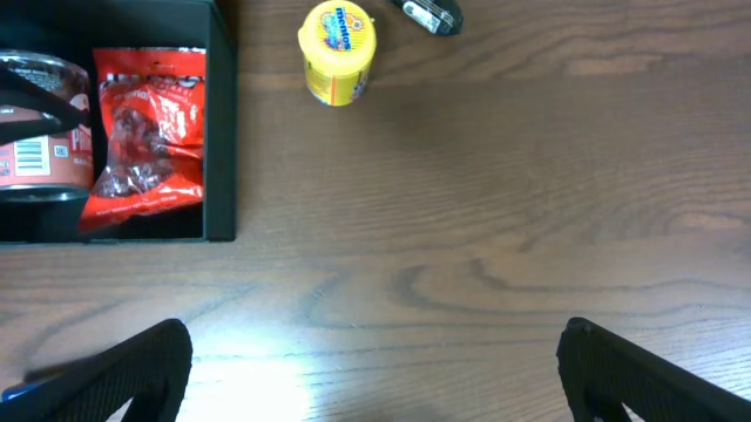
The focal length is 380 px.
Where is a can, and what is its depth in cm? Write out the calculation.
Location: (337, 31)
Edges: (305, 58), (376, 45)
Apparent size = sqrt((376 - 305)^2 + (58 - 45)^2) = 72 px
Physical size ≈ 5.4 cm
Distance from the camera = focal length * physical size / apparent size = 380 * 5.4 / 72 = 28.5 cm
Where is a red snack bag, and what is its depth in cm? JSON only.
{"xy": [153, 77], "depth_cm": 31.1}
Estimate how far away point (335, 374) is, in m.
0.348
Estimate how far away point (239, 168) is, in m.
0.352
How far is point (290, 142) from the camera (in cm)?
36.0
